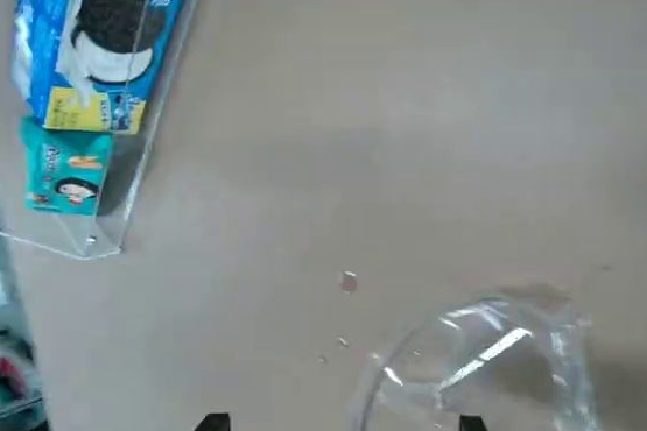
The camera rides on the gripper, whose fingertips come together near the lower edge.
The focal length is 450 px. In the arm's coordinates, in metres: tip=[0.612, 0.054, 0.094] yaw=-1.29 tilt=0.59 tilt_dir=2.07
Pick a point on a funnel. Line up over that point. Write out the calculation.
Funnel: pixel (478, 384)
Going straight down, the gripper lands at: (461, 337)
Error right in the image ~ 0.011 m
Error up in the image ~ -0.024 m
Image right, in the arm's axes = (cos(yaw), sin(yaw)) = (cos(-1.29), sin(-1.29)) = (0.277, -0.961)
Image up, in the arm's axes = (-sin(yaw), cos(yaw)) = (0.961, 0.277)
Move = error right * image right + error up * image up = 0.011 * (0.277, -0.961) + (-0.024) * (0.961, 0.277) = (-0.020, -0.017) m
New position = tip + move = (0.612, 0.054) + (-0.020, -0.017) = (0.592, 0.037) m
Distance to move = sqrt((-0.020)**2 + (-0.017)**2) = 0.026 m
Lined up to begin with (within 0.02 m)? 0.026 >= 0.02, so no
